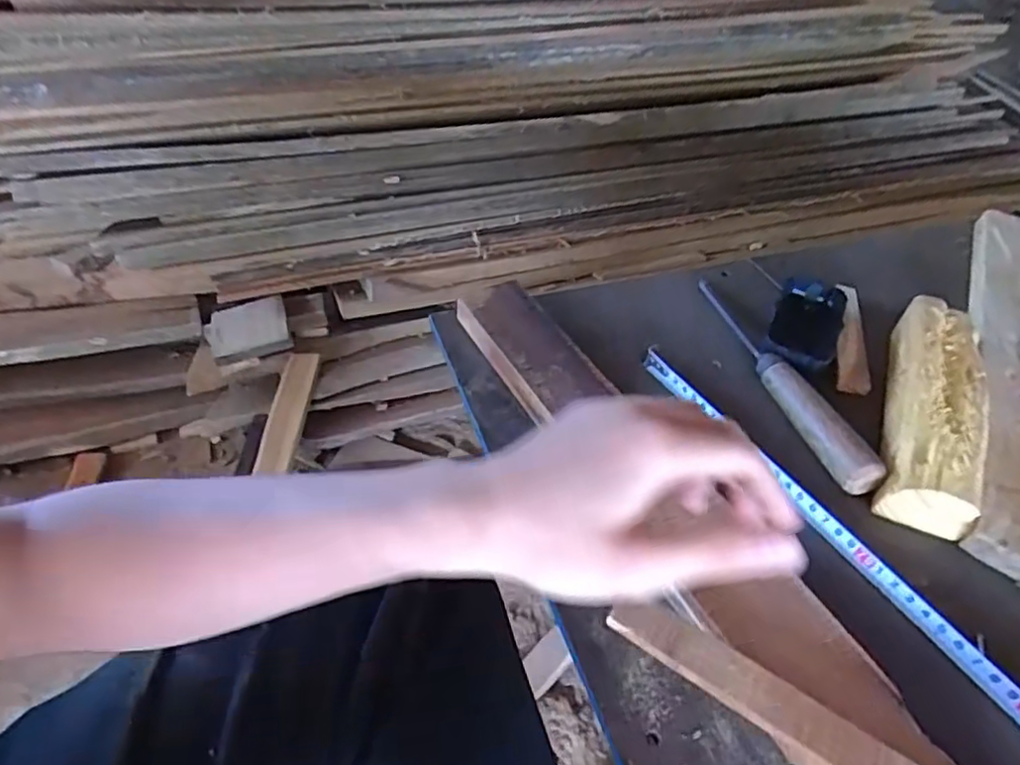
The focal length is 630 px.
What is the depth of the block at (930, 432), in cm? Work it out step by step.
Endpoints: (943, 299), (917, 530)
Actual span ≈ 16.6 cm
Apparent span = sqrt((943 - 917)^2 + (530 - 299)^2) = 232 px
Depth = focal length * actual span / apparent span = 630 * 16.6 / 232 = 45.1 cm
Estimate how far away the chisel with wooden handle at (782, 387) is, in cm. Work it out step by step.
Endpoints: (699, 280), (873, 489)
Actual span ≈ 20.7 cm
Apparent span = sqrt((873 - 699)^2 + (489 - 280)^2) = 272 px
Depth = focal length * actual span / apparent span = 630 * 20.7 / 272 = 47.9 cm
